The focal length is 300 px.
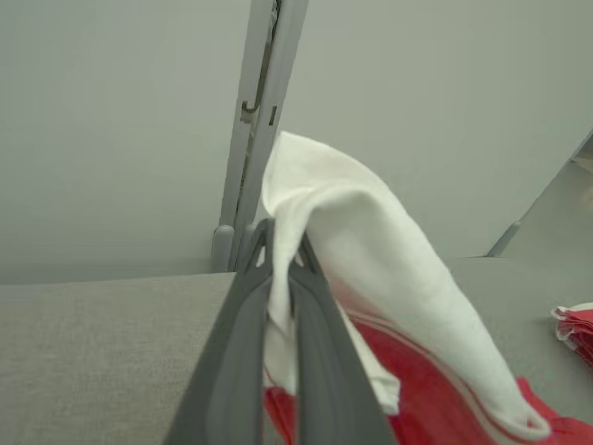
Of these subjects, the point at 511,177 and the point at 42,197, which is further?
the point at 511,177

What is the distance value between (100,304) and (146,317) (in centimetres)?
4.8

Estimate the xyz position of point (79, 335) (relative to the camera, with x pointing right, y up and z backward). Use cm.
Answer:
(-19.3, -10.1, -25.0)

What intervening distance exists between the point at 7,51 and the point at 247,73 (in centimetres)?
32.1

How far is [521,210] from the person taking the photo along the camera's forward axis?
981mm

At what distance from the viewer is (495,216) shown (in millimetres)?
952

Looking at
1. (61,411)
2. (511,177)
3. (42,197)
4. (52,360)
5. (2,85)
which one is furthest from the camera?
(511,177)

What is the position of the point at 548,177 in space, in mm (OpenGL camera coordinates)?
(728, 132, -903)

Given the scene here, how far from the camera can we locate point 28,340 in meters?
0.23

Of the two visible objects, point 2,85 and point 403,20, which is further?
point 403,20

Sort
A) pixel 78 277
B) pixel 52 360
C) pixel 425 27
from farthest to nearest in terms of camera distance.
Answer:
1. pixel 78 277
2. pixel 425 27
3. pixel 52 360

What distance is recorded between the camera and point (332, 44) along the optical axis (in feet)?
1.56

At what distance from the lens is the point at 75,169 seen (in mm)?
450

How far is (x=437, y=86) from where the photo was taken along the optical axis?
0.59m

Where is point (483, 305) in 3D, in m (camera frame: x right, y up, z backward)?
(0.273, -0.120, -0.460)

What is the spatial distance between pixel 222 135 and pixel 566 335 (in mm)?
590

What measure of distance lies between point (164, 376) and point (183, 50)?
0.41m

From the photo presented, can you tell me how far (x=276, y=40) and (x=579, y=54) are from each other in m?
0.67

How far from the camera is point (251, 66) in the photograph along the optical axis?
454mm

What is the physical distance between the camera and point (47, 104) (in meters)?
0.38

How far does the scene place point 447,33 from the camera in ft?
1.75

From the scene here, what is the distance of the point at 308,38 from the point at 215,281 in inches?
15.36

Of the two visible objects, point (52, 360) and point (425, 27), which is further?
point (425, 27)
